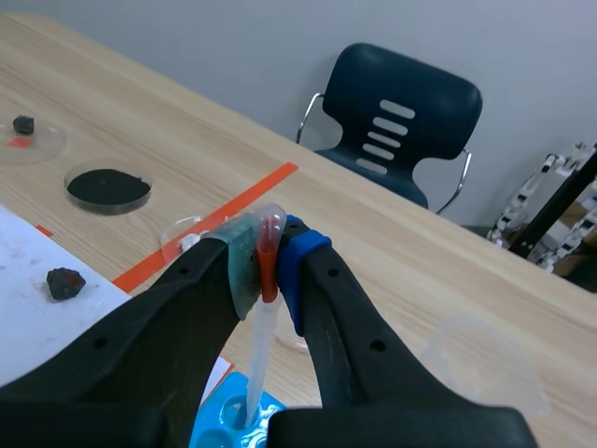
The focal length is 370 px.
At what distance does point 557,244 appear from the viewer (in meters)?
1.706

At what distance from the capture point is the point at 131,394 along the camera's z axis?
6.2 cm

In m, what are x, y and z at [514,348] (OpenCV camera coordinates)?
(0.230, 0.138, 0.394)

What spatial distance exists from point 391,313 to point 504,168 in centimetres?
147.2

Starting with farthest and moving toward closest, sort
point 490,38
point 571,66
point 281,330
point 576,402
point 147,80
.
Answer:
point 571,66 > point 490,38 > point 147,80 > point 576,402 > point 281,330

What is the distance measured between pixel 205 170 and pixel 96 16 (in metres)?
0.867

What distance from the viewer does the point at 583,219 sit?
1594 millimetres

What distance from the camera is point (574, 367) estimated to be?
397mm

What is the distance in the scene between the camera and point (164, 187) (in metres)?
0.442

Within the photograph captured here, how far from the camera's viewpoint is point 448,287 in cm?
44.2

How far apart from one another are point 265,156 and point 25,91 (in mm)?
355

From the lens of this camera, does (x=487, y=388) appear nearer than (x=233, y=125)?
Yes

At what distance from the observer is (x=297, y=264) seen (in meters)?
0.099

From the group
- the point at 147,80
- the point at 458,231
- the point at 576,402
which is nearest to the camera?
the point at 576,402

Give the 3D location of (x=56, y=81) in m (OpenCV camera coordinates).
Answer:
(-0.387, -0.220, 0.563)

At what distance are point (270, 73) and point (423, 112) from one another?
19.46 inches

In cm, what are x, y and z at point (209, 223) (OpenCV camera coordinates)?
(-10.7, 0.2, 41.4)

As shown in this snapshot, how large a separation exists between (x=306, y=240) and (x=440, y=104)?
1.078 meters

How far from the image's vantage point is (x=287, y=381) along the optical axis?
0.980 feet

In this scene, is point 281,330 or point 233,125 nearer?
point 281,330

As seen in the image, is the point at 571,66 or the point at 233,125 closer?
the point at 233,125

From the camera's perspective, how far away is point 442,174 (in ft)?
5.107

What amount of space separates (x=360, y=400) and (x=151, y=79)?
0.724 metres
